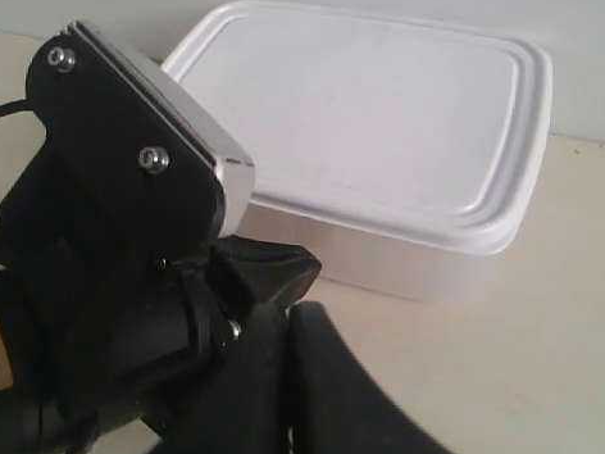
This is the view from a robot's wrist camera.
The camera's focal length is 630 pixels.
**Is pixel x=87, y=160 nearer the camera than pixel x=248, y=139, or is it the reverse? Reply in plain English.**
Measured from the camera, the closer of pixel x=87, y=160 and pixel x=248, y=139 is pixel x=87, y=160.

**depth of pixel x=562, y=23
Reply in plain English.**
Relative to the camera, pixel x=562, y=23 sits at a depth of 299 mm.

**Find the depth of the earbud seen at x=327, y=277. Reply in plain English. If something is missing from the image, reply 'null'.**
null

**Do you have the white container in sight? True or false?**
True.

